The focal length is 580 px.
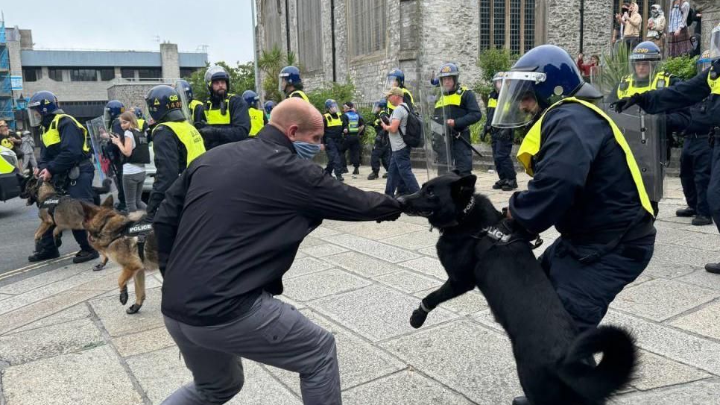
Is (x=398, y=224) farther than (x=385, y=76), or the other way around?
(x=385, y=76)

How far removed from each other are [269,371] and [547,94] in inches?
94.5

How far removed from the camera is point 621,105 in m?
4.53

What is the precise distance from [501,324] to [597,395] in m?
0.48

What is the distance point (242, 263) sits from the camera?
2.21m

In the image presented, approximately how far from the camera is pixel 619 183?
8.12 ft

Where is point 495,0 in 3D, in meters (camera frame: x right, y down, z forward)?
(5.29, -7.90, 22.72)

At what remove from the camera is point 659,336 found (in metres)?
3.93

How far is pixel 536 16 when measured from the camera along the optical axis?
23031 millimetres

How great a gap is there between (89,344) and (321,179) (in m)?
3.05

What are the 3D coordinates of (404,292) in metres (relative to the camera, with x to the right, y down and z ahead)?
(0.39, 0.79, 5.12)

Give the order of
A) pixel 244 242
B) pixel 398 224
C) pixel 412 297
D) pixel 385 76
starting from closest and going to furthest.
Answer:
pixel 244 242 → pixel 412 297 → pixel 398 224 → pixel 385 76

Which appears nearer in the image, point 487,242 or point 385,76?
point 487,242

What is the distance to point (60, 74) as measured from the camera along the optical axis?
71633mm

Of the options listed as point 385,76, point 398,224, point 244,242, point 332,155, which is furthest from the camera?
point 385,76

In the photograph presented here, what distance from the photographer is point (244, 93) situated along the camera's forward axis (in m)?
12.9

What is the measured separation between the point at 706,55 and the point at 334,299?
5.80m

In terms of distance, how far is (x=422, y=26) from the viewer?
22.1 meters

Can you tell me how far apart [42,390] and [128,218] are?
225cm

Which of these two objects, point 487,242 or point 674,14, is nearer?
point 487,242

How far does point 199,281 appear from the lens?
2196mm

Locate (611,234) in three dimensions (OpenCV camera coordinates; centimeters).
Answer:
(109, 14, 252)

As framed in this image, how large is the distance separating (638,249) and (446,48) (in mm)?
20781
